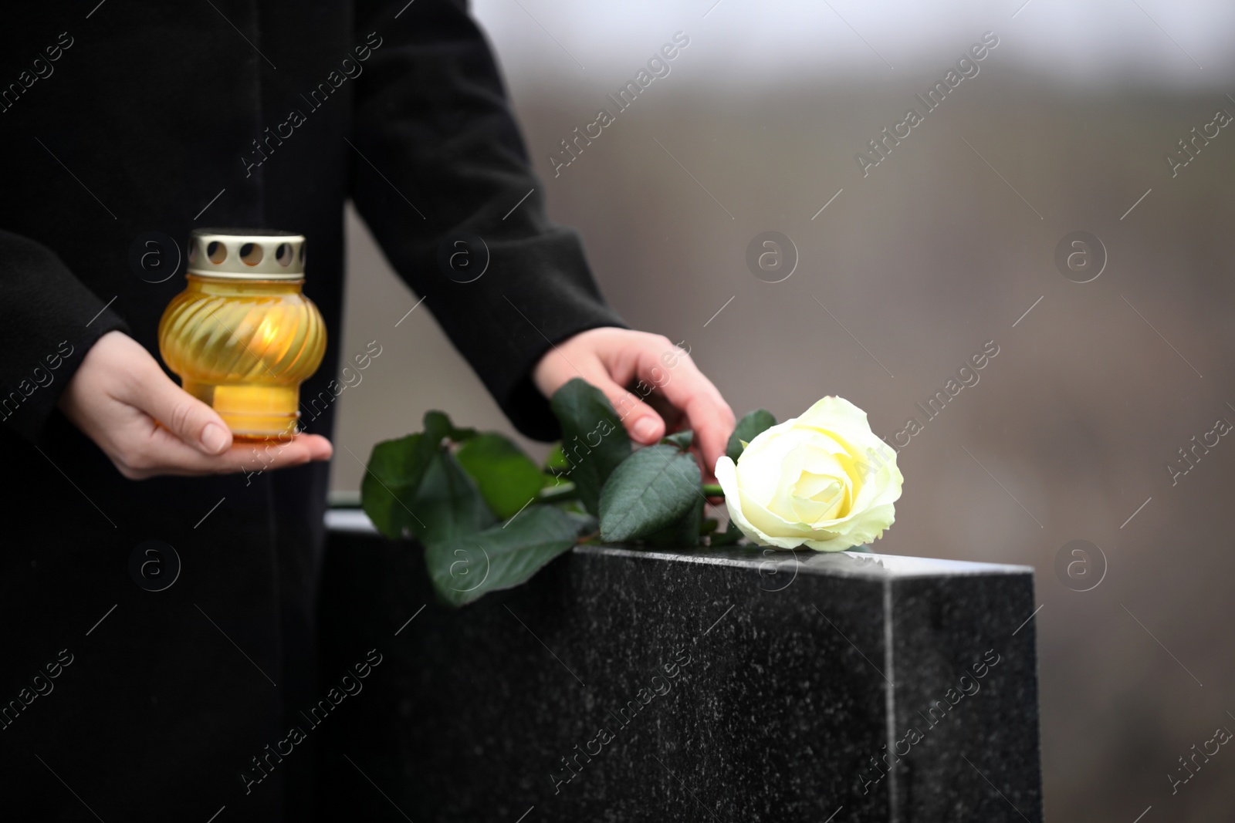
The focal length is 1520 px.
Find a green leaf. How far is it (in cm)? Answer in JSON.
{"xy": [499, 554], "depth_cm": 91.9}
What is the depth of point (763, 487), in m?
0.803
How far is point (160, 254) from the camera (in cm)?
97.2
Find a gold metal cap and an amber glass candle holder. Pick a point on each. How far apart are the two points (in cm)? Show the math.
Gold metal cap: pixel (246, 254), depth ≈ 83.4 cm
Amber glass candle holder: pixel (245, 329), depth ≈ 82.8 cm
Difference across the image ≈ 4.2 cm
Depth difference = 83.4 − 82.8 = 0.6 cm
Distance = √(difference across the image² + depth difference²) = √(4.2² + 0.6²) = 4.2 cm
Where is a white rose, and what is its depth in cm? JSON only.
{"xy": [813, 481], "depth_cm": 79.4}
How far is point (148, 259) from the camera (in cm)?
96.8
